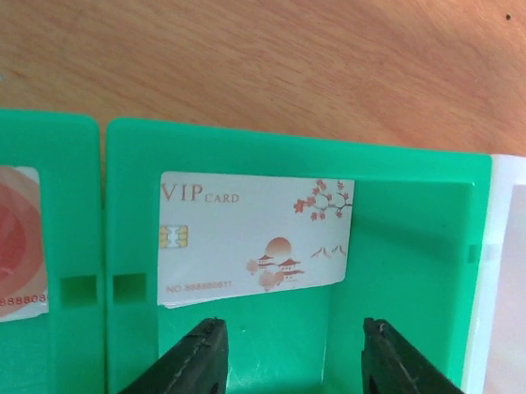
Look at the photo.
Once the photo is flipped left to right, which side of the frame holds the green-and-white tray at (x=417, y=269), left or right?

left

Should I tell a person facing the camera to turn to their left from the red card at (x=14, y=239) to find the white card at (x=253, y=234)?

yes

Sliding the green-and-white tray at (x=417, y=269) straight sideways out of the frame, which way is the longer trip, left or right?

left

If the white card at (x=253, y=234) were moved to the other side of the red card at (x=14, y=239), which way would it travel in the picture, left or right?

left

